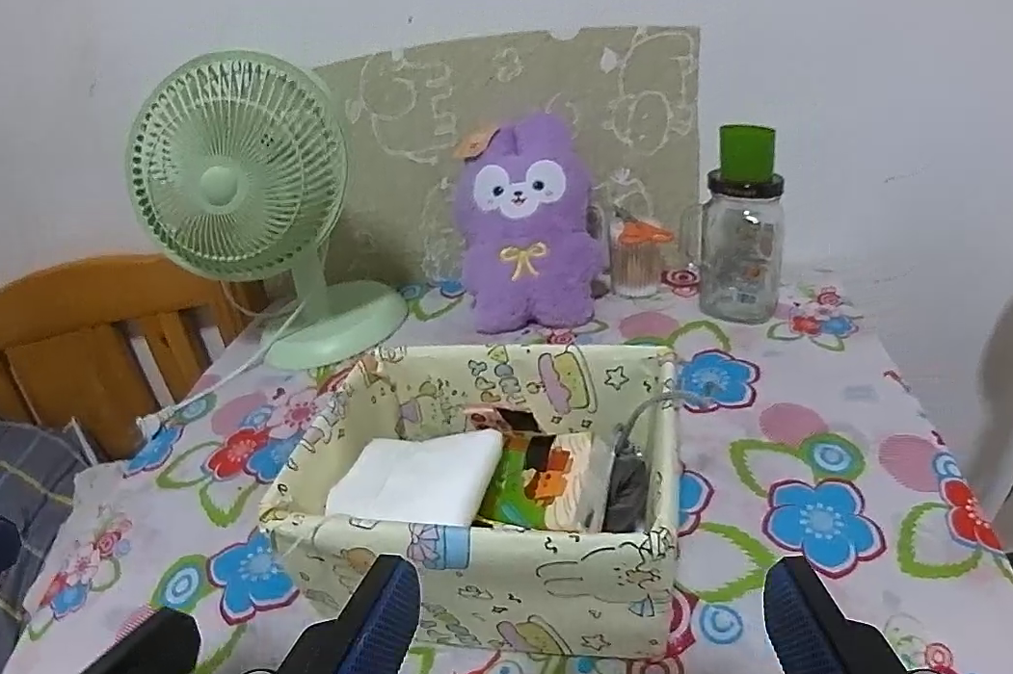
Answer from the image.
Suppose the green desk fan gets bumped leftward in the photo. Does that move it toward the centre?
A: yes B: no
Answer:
B: no
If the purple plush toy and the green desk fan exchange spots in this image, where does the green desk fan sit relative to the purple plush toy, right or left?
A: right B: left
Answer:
A: right
